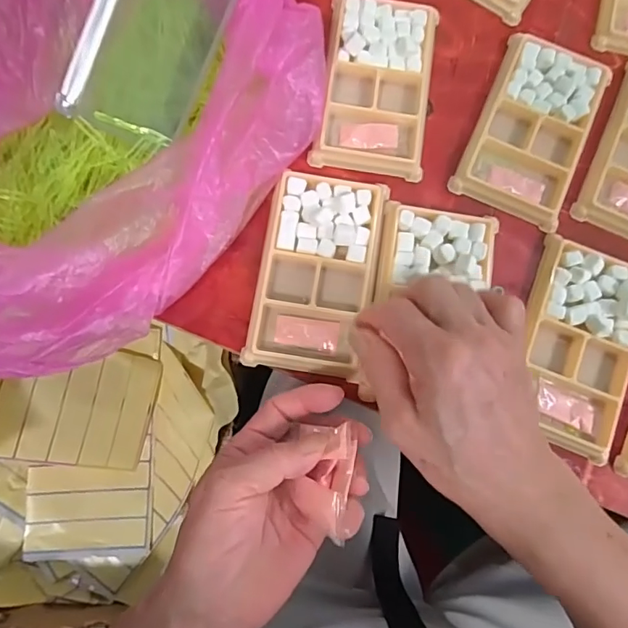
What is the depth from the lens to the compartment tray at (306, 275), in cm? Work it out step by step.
Edge pixels: (336, 179), (296, 370)
True size across the line of sight ~ 13.1 cm
Size in pixels = sqrt((336 - 296)**2 + (370 - 179)**2) = 195 px
Focal length ~ 500 px
Depth = focal length * true size / size in pixels = 500 * 13.1 / 195 = 33.6 cm
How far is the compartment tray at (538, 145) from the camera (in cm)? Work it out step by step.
Edge pixels: (568, 50), (499, 209)
True size across the line of sight ~ 12.6 cm
Size in pixels = sqrt((568 - 499)**2 + (209 - 50)**2) = 173 px
Depth = focal length * true size / size in pixels = 500 * 12.6 / 173 = 36.4 cm
